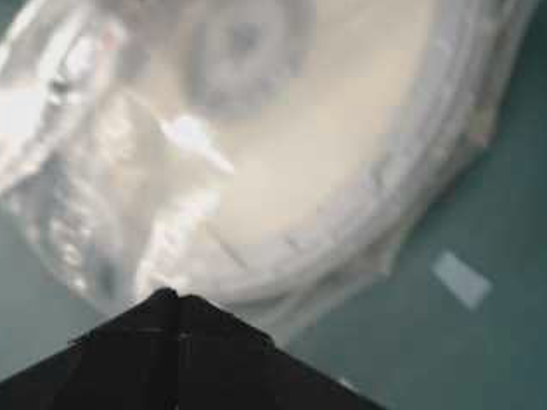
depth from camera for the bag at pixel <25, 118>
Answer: 45.4 cm
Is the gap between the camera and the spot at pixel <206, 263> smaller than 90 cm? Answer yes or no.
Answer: Yes
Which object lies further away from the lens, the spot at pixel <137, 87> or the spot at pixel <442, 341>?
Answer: The spot at pixel <137, 87>
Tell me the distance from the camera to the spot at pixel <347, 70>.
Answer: 35.3 cm
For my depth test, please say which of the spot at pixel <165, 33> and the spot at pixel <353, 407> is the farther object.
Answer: The spot at pixel <165, 33>
